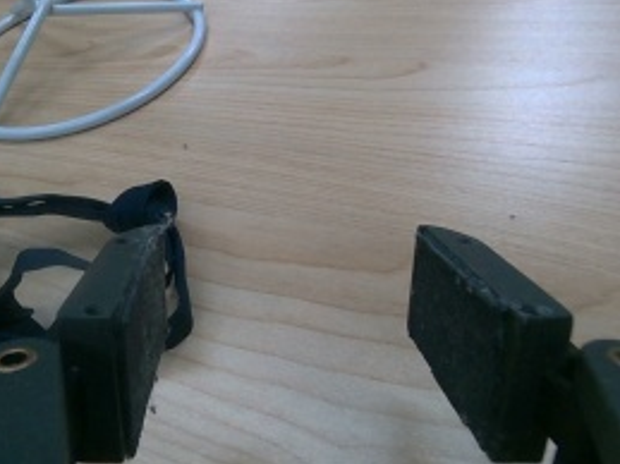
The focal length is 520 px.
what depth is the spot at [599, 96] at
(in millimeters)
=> approx. 204 mm
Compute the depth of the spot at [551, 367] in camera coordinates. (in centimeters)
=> approx. 7.5 cm
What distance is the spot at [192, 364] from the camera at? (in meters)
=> approx. 0.145 m
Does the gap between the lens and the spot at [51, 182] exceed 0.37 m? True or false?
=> false
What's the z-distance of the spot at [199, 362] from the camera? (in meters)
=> approx. 0.145 m
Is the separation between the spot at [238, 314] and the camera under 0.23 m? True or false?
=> true
